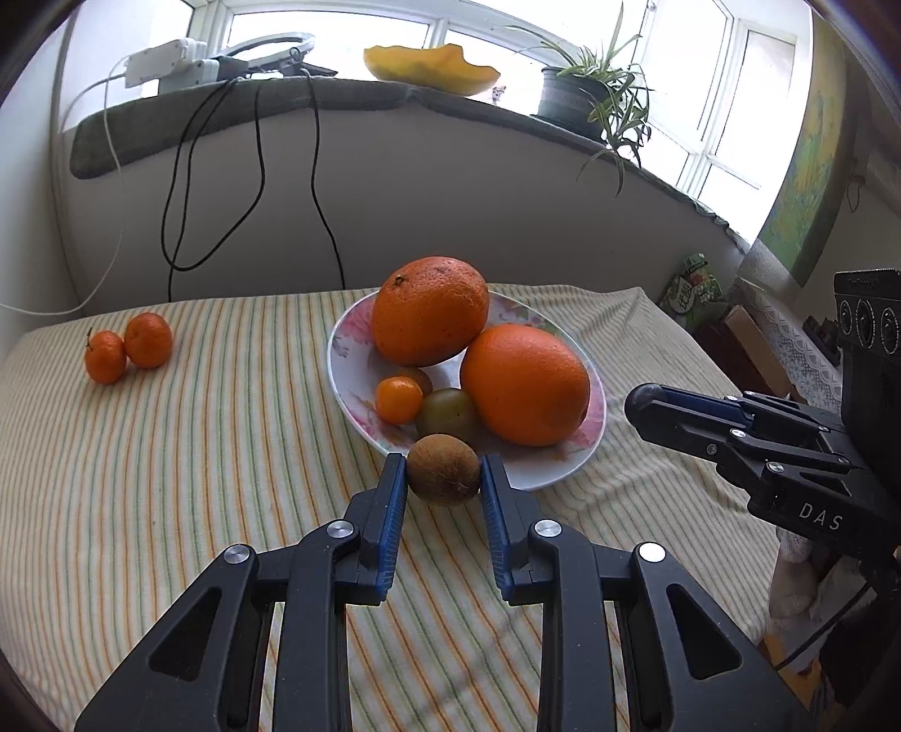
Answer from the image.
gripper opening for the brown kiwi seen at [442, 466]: 0.024m
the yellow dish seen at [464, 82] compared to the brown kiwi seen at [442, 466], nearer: the brown kiwi
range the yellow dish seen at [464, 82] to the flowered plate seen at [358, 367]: 0.378m
